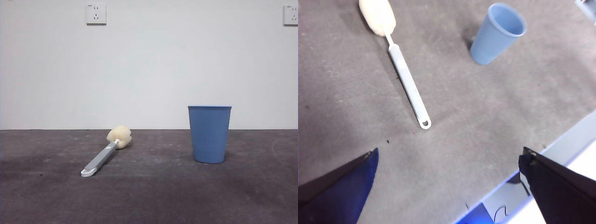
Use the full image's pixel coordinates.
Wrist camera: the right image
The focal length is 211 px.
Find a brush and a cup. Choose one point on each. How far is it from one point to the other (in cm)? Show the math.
Brush: at (404, 77), depth ≈ 37.4 cm
Cup: at (496, 35), depth ≈ 40.2 cm
Difference in the image plane ≈ 18.8 cm
Depth difference = 40.2 − 37.4 = 2.8 cm
Distance = √(difference in the image plane² + depth difference²) = √(18.8² + 2.8²) = 19.0 cm
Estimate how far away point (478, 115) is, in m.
0.41
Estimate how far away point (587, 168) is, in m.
0.47
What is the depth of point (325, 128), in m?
0.30
